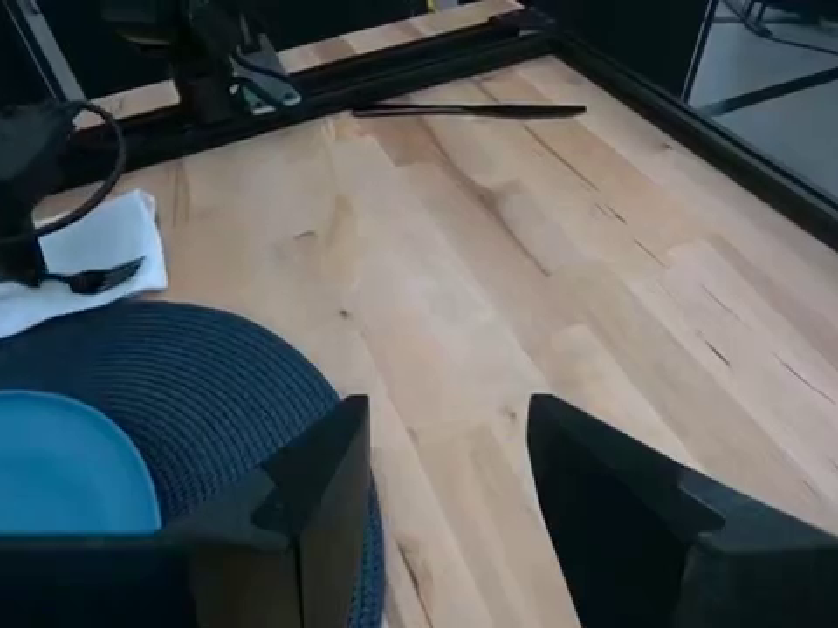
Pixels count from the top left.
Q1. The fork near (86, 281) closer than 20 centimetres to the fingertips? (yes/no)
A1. No

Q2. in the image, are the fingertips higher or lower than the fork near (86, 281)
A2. Lower

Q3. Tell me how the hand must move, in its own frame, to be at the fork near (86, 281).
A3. Left by 24.5 centimetres, down by 6.9 centimetres and forward by 31.2 centimetres

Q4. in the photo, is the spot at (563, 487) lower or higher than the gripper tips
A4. Lower

